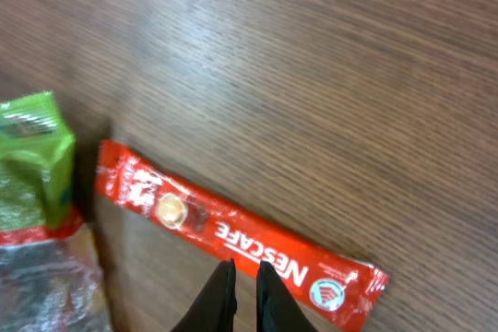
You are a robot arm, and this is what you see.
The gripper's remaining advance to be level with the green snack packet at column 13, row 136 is 7.9 centimeters.
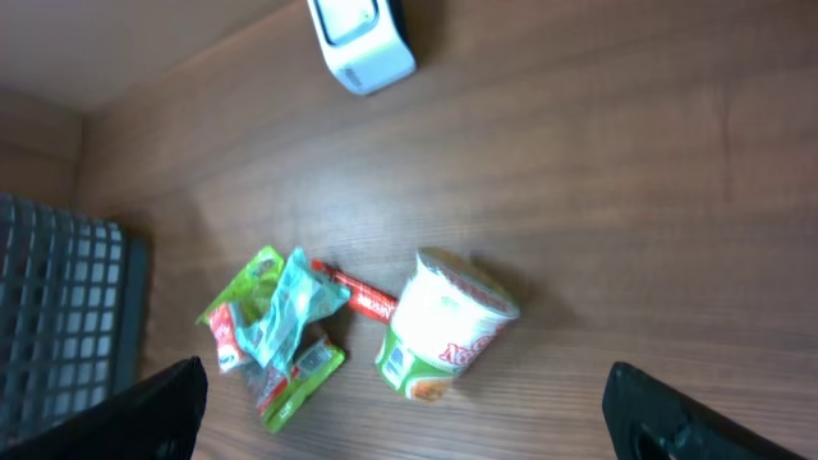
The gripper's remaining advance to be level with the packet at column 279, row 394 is 27.1 centimeters.
